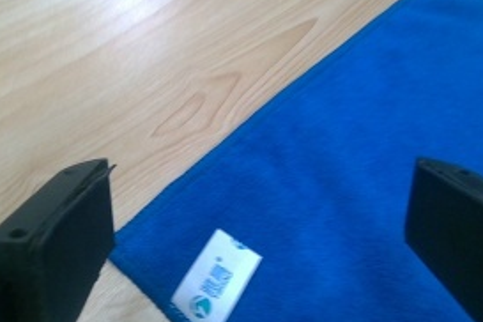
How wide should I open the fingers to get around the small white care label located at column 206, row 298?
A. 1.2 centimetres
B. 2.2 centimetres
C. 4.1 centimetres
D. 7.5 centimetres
B. 2.2 centimetres

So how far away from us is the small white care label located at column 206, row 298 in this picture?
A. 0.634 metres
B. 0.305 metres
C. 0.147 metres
C. 0.147 metres

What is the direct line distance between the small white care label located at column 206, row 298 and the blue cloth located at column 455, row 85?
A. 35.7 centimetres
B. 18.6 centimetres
B. 18.6 centimetres

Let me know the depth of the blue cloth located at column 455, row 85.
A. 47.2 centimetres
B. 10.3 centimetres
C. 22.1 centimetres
C. 22.1 centimetres

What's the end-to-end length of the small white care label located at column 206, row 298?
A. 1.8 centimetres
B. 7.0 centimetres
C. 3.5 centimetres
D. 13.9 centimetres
C. 3.5 centimetres

